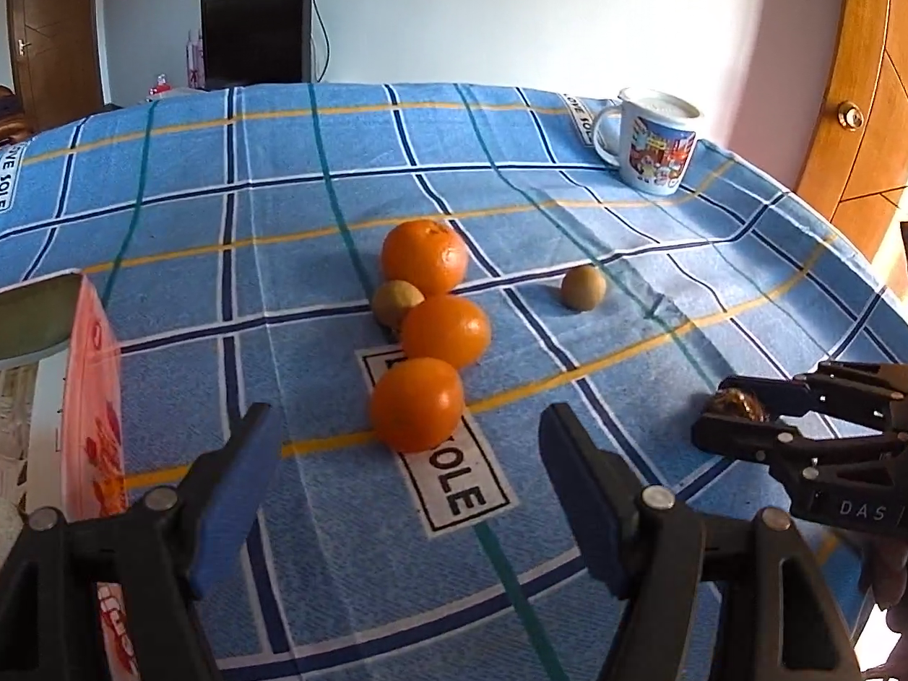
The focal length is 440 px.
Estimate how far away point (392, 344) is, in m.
0.211
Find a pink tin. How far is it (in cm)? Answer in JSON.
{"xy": [93, 380], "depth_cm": 13.6}
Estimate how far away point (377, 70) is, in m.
1.439
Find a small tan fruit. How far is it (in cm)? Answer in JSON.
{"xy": [396, 302], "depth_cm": 20.9}
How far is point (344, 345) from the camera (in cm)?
20.7
